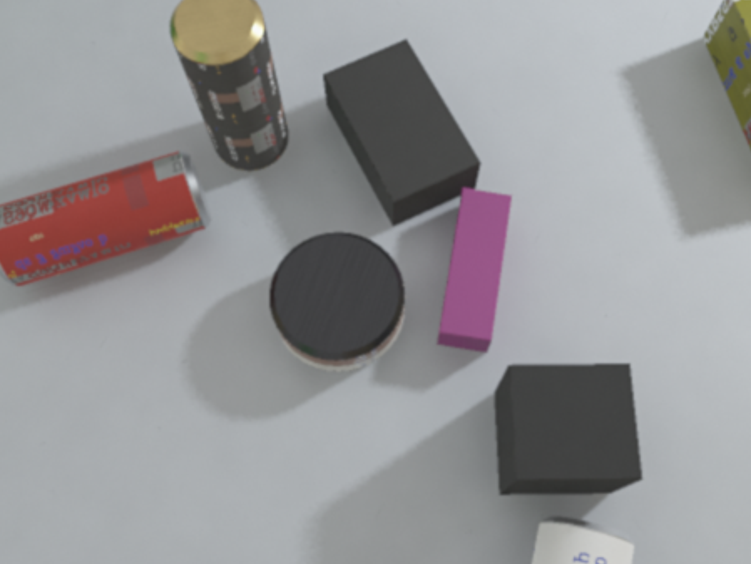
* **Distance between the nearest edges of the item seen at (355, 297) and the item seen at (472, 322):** 0.9 inches
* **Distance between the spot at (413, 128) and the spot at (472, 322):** 5.3 inches
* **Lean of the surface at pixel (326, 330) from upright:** 90 deg
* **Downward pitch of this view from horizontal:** 70 deg
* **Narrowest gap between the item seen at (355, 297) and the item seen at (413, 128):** 1.0 inches
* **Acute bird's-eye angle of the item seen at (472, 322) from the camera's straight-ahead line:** 13 deg
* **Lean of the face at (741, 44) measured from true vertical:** 1 deg
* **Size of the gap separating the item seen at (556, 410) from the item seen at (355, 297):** 2.8 inches
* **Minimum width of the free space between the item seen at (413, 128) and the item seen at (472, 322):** 0.2 inches
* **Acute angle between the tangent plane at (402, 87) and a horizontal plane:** 0 deg
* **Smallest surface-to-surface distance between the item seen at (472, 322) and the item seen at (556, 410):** 1.0 inches
